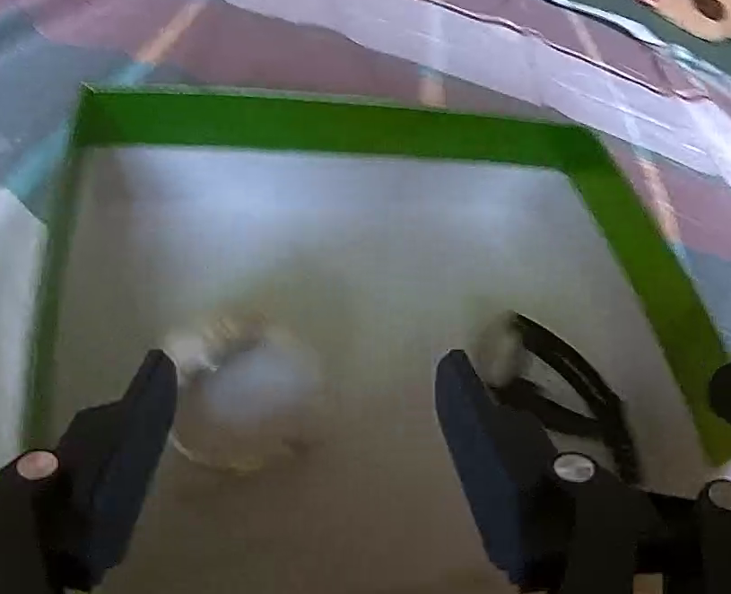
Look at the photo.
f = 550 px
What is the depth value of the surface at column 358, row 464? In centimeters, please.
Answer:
Approx. 22.0 centimeters
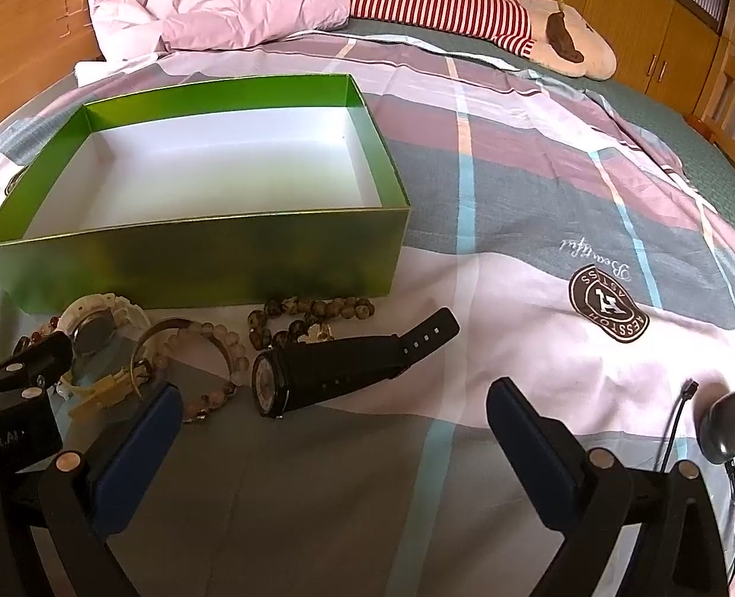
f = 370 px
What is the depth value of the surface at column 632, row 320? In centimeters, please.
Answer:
Approx. 24.0 centimeters
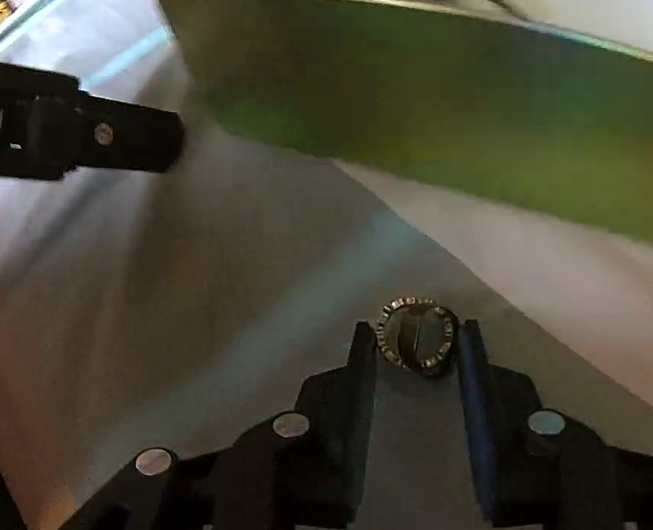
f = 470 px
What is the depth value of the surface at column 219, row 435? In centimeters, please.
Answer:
Approx. 13.5 centimeters
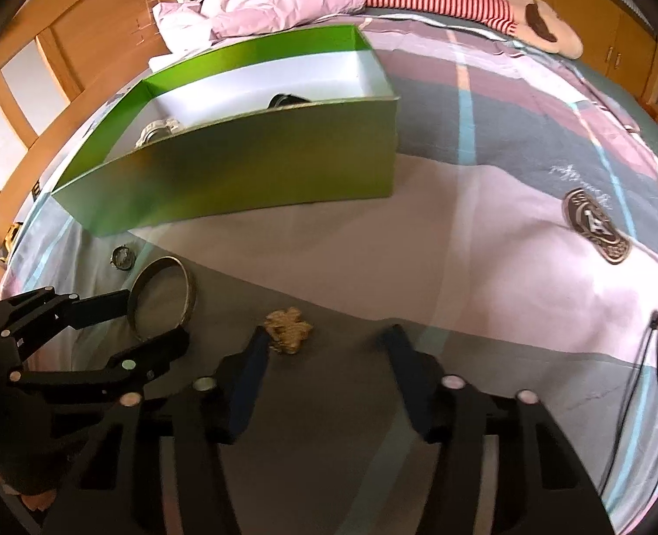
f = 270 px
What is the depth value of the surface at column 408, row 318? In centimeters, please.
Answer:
Approx. 13.1 centimeters
